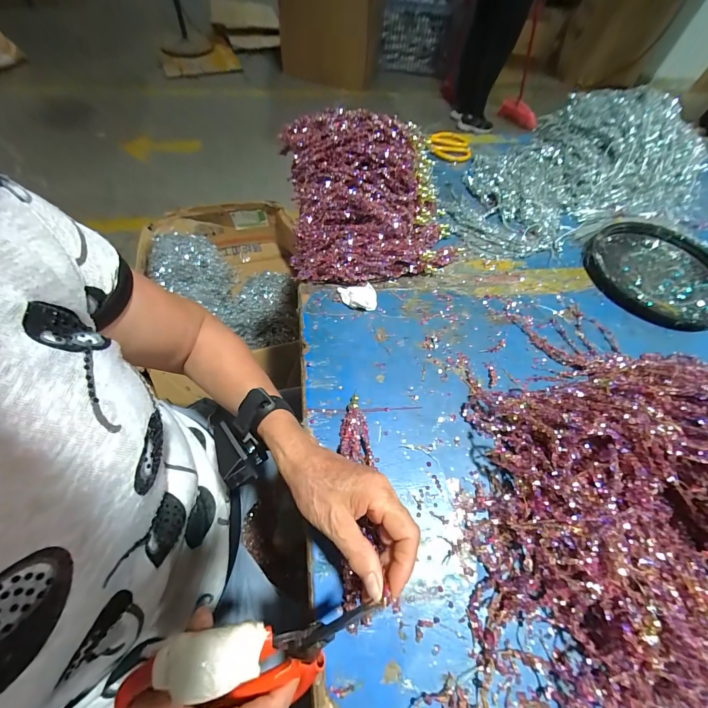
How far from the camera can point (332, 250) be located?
44.4 centimetres

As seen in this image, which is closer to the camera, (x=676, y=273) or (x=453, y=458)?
(x=453, y=458)

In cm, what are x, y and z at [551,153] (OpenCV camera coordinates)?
(36.9, -37.6, 59.0)

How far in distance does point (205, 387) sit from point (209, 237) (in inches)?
50.09

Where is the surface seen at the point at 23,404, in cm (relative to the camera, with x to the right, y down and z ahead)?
(-17.6, 2.7, 16.8)

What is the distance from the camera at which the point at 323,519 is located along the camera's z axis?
234mm

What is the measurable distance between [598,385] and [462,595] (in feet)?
0.824

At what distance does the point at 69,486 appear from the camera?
0.584 feet

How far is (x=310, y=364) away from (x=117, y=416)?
0.211 meters

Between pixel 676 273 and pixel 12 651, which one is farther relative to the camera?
pixel 676 273

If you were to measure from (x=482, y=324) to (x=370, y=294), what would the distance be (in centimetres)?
16.7

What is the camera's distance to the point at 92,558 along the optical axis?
0.620ft

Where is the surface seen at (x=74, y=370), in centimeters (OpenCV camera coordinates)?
(-17.2, 1.0, 19.4)

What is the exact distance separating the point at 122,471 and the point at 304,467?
12.1 cm

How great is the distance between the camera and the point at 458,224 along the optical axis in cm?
54.5

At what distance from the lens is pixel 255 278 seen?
1.282 meters

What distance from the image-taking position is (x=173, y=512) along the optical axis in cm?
28.1

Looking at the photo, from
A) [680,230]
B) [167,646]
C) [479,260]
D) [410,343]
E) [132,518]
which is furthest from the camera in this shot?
[680,230]

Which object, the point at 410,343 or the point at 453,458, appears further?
the point at 410,343

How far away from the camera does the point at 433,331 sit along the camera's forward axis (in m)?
0.435

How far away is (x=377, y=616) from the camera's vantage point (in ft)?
0.891

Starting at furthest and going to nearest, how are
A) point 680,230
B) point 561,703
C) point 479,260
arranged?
point 680,230, point 479,260, point 561,703

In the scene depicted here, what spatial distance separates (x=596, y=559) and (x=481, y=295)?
0.339m
